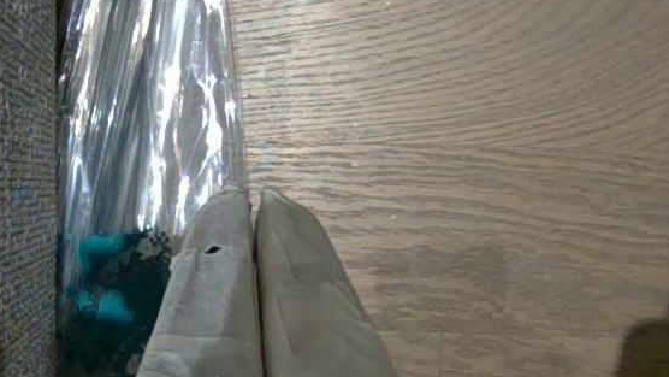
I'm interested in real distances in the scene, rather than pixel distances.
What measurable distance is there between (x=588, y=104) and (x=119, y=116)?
0.318m

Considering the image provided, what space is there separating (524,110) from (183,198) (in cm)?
24.6

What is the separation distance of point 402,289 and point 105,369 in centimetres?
22.0

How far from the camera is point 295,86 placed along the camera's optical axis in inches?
21.34

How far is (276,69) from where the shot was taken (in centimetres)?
53.9

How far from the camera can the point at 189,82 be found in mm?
483

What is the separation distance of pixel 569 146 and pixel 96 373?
352 mm

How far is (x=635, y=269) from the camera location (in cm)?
58.6

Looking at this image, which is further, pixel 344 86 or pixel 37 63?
pixel 344 86

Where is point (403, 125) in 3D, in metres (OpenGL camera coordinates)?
(0.043, 0.042, -0.555)

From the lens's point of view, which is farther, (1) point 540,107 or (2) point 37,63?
(1) point 540,107

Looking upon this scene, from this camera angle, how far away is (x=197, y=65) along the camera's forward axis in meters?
0.494

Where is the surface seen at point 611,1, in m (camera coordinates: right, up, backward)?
(0.178, 0.122, -0.576)

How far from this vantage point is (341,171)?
54.9cm

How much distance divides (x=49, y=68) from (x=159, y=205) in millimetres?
107

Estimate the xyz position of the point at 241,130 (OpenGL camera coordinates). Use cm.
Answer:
(-6.4, 3.9, -52.4)

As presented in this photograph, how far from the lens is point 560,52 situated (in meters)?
0.571

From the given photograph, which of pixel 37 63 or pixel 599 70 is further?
pixel 599 70

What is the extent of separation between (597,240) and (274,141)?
23.3 centimetres

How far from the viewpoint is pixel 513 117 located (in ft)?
1.863

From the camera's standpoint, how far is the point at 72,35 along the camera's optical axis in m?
0.479
